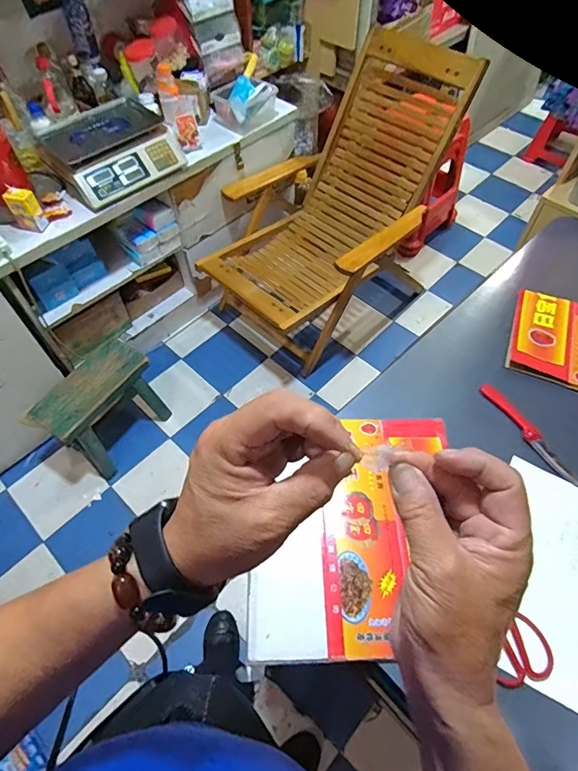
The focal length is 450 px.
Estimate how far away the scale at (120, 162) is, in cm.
140.2
